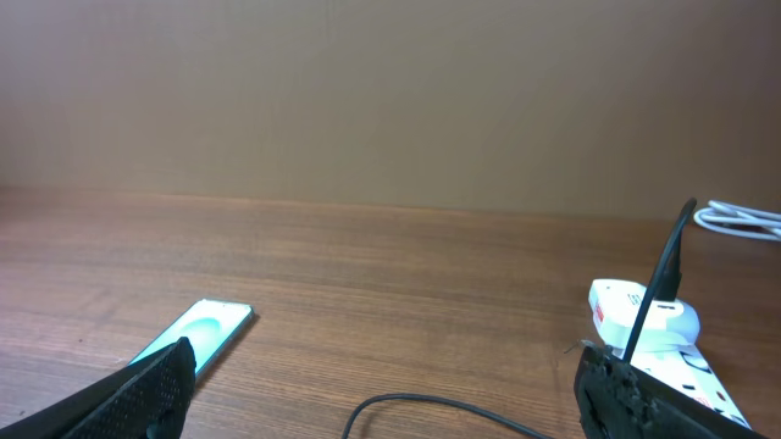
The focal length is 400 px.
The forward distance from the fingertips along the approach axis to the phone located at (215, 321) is 236 mm.
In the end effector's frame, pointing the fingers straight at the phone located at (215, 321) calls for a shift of 169 mm left and 180 mm down.
